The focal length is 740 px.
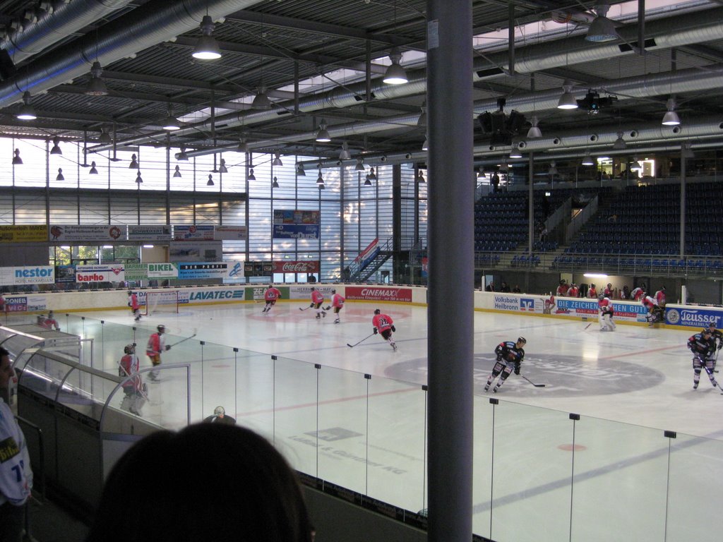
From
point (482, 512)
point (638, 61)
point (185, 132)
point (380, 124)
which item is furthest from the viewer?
point (185, 132)

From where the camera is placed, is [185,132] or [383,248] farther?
[383,248]

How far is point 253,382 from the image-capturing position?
9508 mm

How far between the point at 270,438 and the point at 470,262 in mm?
3766

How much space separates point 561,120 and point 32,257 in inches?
886

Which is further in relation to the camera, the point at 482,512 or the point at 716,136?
the point at 716,136

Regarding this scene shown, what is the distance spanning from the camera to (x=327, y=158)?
129 ft

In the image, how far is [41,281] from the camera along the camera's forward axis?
28281mm

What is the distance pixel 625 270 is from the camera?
30.2 metres

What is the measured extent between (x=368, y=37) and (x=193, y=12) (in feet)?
20.0

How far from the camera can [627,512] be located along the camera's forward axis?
18.5 feet

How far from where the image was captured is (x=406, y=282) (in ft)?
112

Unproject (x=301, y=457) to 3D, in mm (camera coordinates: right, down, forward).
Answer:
(-636, 1968, 7824)

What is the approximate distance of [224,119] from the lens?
25.7 m

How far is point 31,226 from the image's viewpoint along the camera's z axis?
30.4 meters

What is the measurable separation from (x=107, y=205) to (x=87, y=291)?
27.8 feet

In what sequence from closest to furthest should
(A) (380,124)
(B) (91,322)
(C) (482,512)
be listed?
1. (C) (482,512)
2. (B) (91,322)
3. (A) (380,124)

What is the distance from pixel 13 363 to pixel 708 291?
27.0 meters

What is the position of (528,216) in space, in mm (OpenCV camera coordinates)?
(8790, -2880, 39094)

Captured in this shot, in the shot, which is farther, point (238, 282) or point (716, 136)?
point (238, 282)

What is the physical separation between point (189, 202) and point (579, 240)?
19.9m

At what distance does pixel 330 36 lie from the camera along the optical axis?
16.1m

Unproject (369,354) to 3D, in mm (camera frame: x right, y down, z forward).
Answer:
(212, 2183, 19375)
